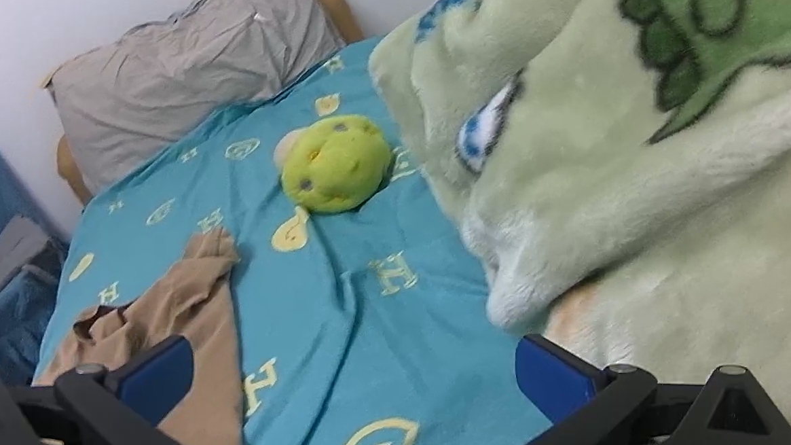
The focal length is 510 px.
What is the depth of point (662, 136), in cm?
17.6
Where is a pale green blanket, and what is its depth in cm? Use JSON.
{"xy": [643, 118], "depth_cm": 20.4}
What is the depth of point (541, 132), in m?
0.248
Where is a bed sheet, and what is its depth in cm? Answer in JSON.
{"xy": [375, 363], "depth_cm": 39.6}
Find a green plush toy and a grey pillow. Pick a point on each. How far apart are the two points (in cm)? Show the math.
Green plush toy: at (333, 164), depth ≈ 58.1 cm
Grey pillow: at (130, 97), depth ≈ 101.8 cm
Gap across the image ≈ 51.7 cm
Depth gap = 101.8 − 58.1 = 43.7 cm
Distance = √(gap across the image² + depth gap²) = √(51.7² + 43.7²) = 67.7 cm
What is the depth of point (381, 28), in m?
1.306
